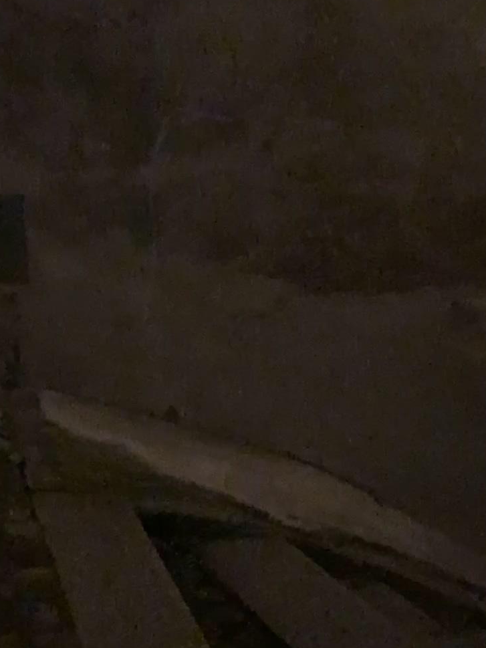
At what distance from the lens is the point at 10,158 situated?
140 inches

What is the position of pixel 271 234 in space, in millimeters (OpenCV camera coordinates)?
(92, -292, 3532)

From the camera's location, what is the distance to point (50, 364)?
374 cm

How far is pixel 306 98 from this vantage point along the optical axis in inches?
134

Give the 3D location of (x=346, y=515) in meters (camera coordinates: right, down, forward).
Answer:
(0.35, 0.64, 3.57)

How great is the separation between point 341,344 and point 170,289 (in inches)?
23.8

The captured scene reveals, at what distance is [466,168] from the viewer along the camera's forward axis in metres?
3.41

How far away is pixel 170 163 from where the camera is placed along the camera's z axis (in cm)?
350

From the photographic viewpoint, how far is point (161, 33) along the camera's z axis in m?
3.38

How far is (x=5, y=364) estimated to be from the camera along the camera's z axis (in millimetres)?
3733

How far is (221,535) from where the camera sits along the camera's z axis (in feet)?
10.5

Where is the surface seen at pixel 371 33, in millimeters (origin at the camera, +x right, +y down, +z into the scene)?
(385, -870, 3319)

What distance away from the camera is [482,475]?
3685mm

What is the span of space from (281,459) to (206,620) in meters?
1.12
